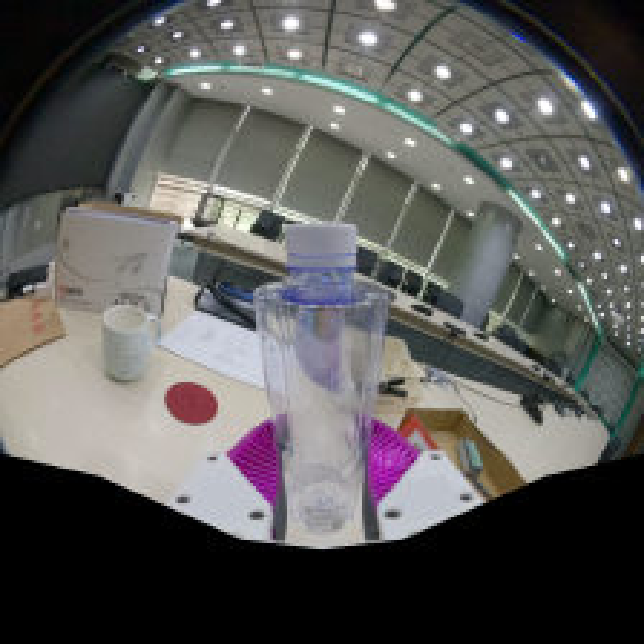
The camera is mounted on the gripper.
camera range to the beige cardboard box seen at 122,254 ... 0.4 m
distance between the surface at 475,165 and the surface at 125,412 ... 4.2 m
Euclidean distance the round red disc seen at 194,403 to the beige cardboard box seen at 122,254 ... 0.3 m
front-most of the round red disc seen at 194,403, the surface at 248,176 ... the round red disc seen at 194,403
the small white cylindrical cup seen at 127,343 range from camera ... 0.3 m
